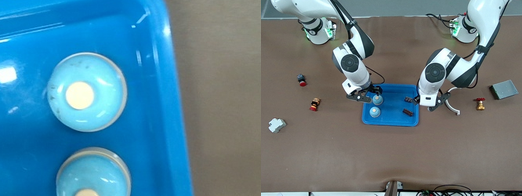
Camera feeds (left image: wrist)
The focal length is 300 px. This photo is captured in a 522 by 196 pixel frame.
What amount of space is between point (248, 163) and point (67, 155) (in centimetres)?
15.8

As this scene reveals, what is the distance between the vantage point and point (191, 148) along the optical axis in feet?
0.860

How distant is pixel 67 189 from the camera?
230mm

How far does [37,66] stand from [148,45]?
9.6 cm

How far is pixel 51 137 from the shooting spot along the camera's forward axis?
264 mm

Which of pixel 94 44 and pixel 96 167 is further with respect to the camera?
pixel 94 44

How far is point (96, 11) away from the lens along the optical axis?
0.244 metres

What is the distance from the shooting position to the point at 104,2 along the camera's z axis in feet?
0.765

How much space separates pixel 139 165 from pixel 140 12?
0.125m

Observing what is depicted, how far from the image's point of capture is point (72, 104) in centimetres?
21.7

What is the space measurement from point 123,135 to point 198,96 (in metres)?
0.072

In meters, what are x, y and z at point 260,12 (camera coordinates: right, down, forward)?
(0.103, -0.068, 0.253)

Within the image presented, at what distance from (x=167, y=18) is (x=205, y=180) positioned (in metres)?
0.141

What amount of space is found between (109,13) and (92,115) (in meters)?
0.085

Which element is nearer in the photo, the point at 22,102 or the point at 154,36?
the point at 154,36

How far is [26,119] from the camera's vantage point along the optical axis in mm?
263

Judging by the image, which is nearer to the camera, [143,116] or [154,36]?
[154,36]

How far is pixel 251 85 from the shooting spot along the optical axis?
257 mm

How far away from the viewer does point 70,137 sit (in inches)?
10.38

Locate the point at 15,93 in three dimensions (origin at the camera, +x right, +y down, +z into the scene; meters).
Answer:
(-0.101, -0.004, 0.262)

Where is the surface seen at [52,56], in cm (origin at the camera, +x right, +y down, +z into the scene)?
(-6.6, -3.4, 25.9)
